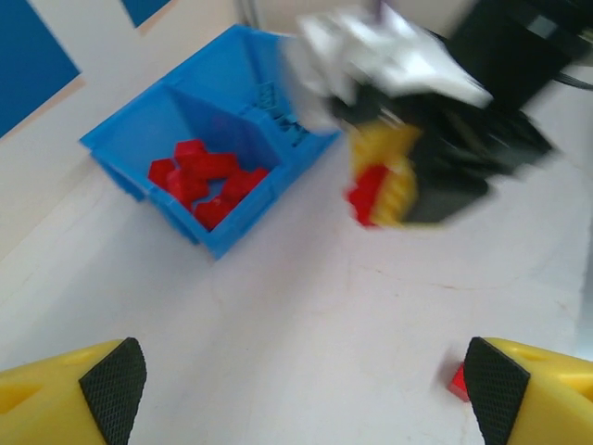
Say how far the spot at pixel (83, 325) is from the spot at pixel (150, 271).
1. 2 inches
2. 4 inches
2
How far would I have to move to get from the spot at pixel (428, 82) to the spot at pixel (451, 228) in a straight line?
1. 4 inches
2. 5 inches
3. 13 inches
4. 8 inches
3
Seen from the camera, which is farther off, the spot at pixel (428, 82) or the spot at pixel (214, 228)?
1. the spot at pixel (428, 82)
2. the spot at pixel (214, 228)
2
Does the spot at pixel (83, 325) fall at a range of less than 8 inches from the camera?
1. Yes
2. No
2
Please estimate how far the spot at pixel (250, 161) lies from the spot at pixel (225, 300).
1. 8 inches
2. 11 inches
1
How far is the spot at pixel (250, 161) from where the picture was taken?
1. 30 inches
2. 20 inches
2
Give me the range from the camera to the spot at pixel (150, 271).
1. 5 inches
2. 19 inches
3. 12 inches
4. 8 inches
2
